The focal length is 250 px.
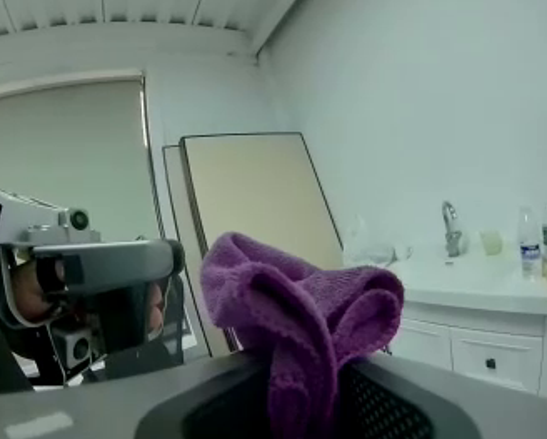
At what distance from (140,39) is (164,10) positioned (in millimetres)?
298

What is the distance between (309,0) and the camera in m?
1.666

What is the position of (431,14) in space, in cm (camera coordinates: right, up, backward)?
(74.7, 106.6, -91.4)

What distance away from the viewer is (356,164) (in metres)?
1.569

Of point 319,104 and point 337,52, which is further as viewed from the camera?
point 319,104

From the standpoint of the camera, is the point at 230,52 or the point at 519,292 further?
the point at 230,52

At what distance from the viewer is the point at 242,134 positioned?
1813 millimetres

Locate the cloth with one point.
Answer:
(299, 302)

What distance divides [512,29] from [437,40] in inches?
14.67

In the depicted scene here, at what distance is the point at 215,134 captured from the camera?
68.45 inches

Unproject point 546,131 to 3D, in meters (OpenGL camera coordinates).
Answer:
(1.035, 0.364, -0.604)

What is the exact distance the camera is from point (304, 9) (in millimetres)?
1730

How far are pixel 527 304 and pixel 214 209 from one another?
61.14 inches

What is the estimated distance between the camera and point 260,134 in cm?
187.2

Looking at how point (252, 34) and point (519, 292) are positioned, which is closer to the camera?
point (519, 292)

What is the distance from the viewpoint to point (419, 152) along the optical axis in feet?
3.783

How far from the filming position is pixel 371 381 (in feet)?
0.239

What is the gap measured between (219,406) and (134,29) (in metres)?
2.625
